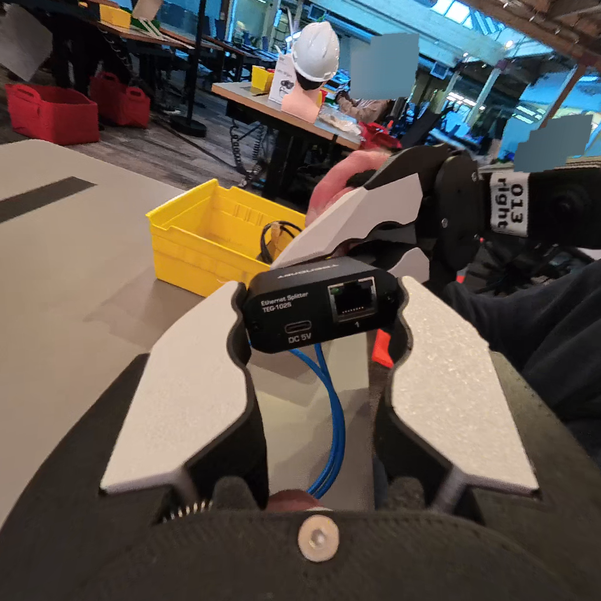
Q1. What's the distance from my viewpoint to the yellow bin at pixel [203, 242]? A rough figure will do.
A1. It's roughly 0.44 m from the lens.

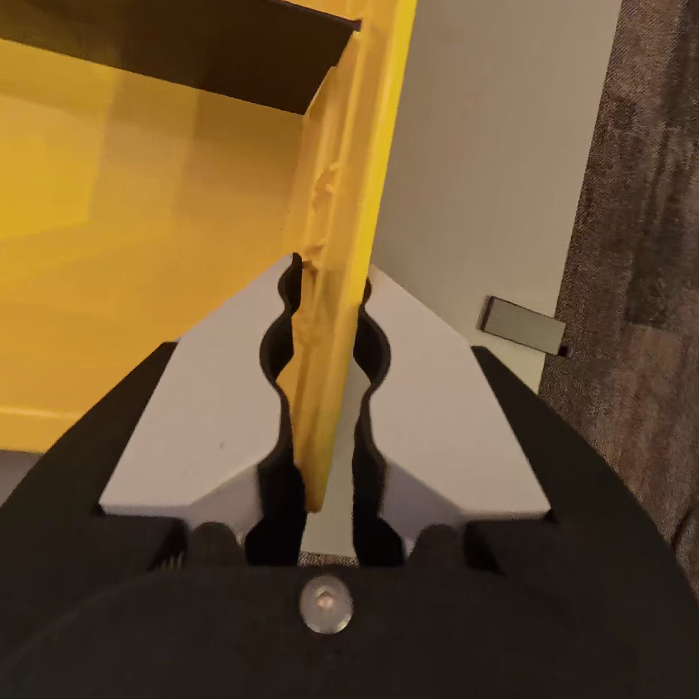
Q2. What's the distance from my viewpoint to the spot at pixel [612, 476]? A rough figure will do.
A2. It's roughly 0.07 m from the lens.

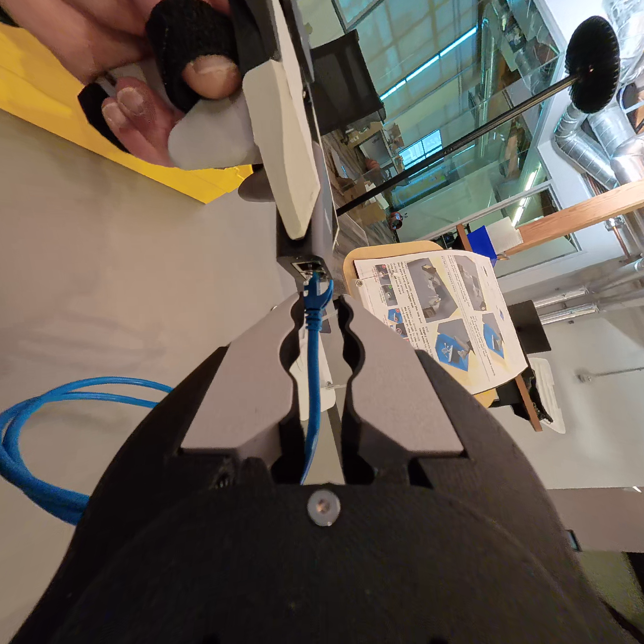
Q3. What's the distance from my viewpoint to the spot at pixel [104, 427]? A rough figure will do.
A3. It's roughly 0.25 m from the lens.

